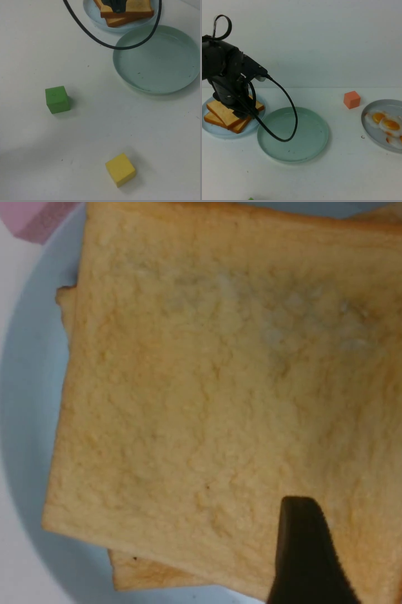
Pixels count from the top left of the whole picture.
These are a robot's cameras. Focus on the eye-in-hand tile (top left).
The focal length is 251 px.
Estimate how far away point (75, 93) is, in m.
0.502
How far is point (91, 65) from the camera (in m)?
0.541
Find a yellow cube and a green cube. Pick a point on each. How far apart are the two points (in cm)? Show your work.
Yellow cube: at (120, 169), depth ≈ 39.0 cm
Green cube: at (56, 99), depth ≈ 45.4 cm
Difference in the image plane ≈ 16.1 cm
Depth difference = 45.4 − 39.0 = 6.4 cm
Distance = √(difference in the image plane² + depth difference²) = √(16.1² + 6.4²) = 17.3 cm
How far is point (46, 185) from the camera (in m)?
0.410
